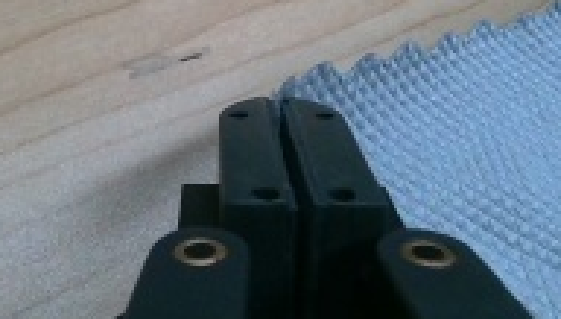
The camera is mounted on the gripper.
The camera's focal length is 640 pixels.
The z-distance from the camera to pixel (80, 112) is 12.3 cm.
Straight-line distance, pixel (33, 259) to pixel (392, 89): 7.5 cm.
The distance of pixel (80, 112) from pixel (261, 115) is about 4.4 cm.
Along the camera's viewing axis, pixel (214, 13) is 14.6 cm out.
The distance from the camera to pixel (153, 21) comes out to 14.0 cm.
The scene depth at pixel (392, 89) is 12.8 cm.
The straight-line distance between pixel (59, 92) and pixel (214, 13) is 4.2 cm.
